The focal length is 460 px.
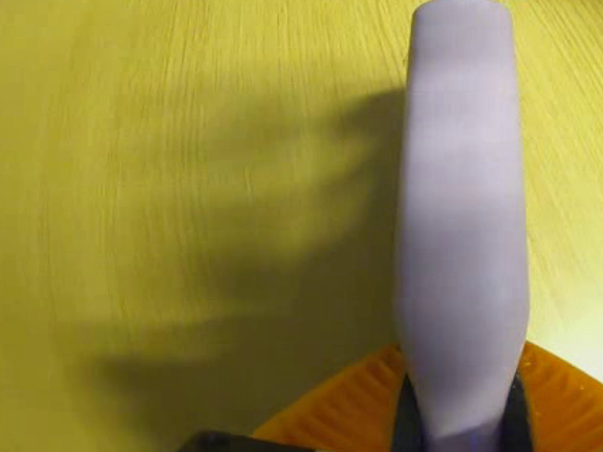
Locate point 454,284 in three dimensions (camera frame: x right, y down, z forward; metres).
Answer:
(0.035, 0.017, 0.103)

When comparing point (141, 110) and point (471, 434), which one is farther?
point (141, 110)

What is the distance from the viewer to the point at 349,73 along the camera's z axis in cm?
22.1

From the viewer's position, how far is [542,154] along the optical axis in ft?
0.60

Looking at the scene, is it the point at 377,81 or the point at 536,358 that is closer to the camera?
the point at 536,358

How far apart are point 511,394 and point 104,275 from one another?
0.667 ft

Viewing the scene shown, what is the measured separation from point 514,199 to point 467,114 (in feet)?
0.09

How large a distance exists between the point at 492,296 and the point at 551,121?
134 mm

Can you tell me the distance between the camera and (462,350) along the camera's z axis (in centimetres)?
10.2

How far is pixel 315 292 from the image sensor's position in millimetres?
198

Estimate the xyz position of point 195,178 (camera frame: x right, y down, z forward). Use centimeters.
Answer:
(-5.5, -2.5, 22.9)

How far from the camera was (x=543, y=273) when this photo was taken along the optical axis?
17.1 cm

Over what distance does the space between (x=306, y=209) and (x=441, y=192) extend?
10.4 cm

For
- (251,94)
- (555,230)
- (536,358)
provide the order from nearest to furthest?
(536,358), (555,230), (251,94)

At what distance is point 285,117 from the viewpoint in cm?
22.4

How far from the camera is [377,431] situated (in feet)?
0.33

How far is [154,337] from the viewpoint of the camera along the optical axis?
0.702 ft
